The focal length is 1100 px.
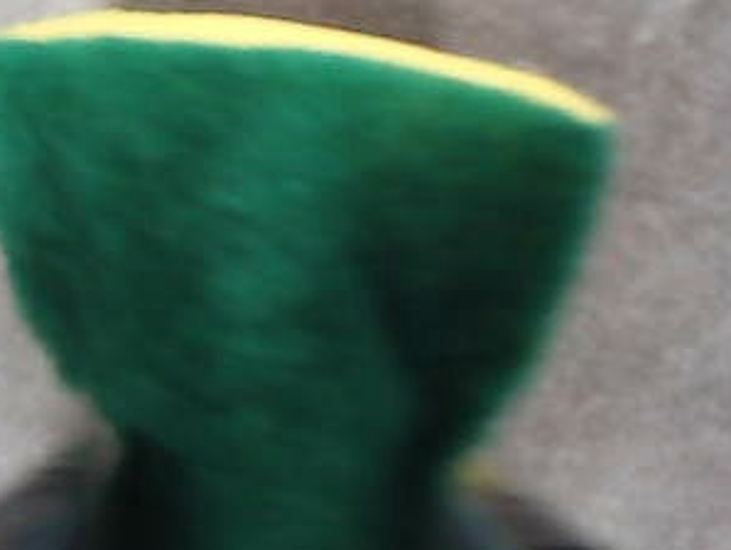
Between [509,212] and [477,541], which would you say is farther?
[509,212]

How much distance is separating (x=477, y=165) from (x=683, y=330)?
3.5 centimetres

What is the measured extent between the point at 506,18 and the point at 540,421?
0.053 m

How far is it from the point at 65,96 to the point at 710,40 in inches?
3.27

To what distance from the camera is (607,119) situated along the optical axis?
146mm

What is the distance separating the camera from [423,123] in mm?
141

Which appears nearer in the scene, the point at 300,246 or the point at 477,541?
the point at 477,541

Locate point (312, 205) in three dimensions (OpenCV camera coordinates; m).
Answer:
(-0.007, -0.009, 0.138)

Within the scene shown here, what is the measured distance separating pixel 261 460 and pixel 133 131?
4.5cm

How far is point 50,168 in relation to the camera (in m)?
0.142

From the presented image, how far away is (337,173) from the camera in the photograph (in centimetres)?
13.8

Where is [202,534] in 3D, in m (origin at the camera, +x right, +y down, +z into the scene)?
(-0.021, 0.033, 0.139)

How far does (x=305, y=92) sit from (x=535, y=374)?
4.8 centimetres

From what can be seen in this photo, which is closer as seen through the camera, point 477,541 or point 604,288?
point 477,541

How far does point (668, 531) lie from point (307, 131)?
0.071 meters

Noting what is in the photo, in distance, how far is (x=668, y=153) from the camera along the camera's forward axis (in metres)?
0.147

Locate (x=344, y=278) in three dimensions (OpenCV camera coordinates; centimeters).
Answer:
(-0.3, 0.0, 13.8)

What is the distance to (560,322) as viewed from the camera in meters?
0.148

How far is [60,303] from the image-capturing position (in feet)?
0.476

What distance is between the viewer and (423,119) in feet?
0.462

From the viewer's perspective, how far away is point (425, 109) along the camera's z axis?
0.141 meters
